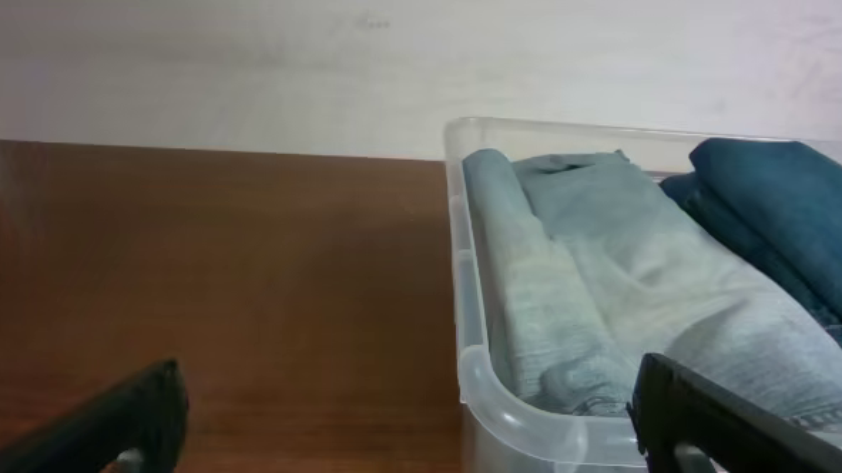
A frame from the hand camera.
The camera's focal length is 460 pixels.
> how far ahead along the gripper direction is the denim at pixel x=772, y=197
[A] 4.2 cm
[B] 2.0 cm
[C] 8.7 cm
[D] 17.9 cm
[D] 17.9 cm
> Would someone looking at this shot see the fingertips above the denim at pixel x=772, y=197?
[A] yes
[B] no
[B] no
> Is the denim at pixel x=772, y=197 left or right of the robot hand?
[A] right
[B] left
[A] right
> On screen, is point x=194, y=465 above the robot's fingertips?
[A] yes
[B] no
[B] no
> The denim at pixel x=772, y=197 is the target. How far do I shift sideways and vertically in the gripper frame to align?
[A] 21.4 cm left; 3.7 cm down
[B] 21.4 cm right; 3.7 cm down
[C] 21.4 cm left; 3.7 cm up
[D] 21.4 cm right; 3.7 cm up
[B] 21.4 cm right; 3.7 cm down
